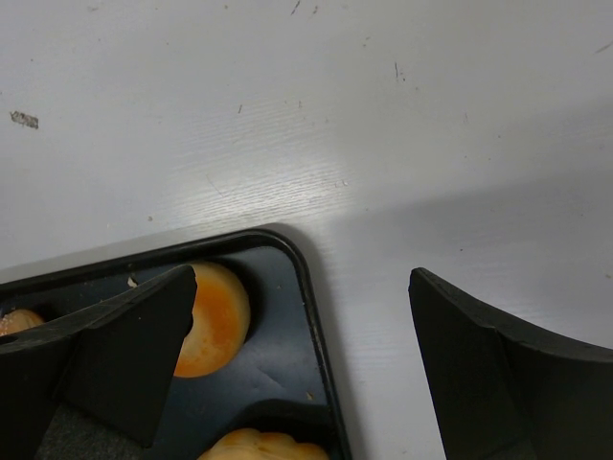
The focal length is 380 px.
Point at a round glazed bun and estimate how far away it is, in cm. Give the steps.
Position in the image: (214, 340)
Edges: (207, 373), (224, 268)
Size in pixels = sqrt((224 - 207)**2 + (373 - 268)**2) = 106 px
Real size ~ 7.7 cm
Depth = focal length * real size / size in pixels = 380 * 7.7 / 106 = 27.6 cm
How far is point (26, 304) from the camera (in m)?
0.35
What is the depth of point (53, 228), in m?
0.33
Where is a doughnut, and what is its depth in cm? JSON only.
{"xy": [20, 320], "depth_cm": 32.2}
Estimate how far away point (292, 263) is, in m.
0.28
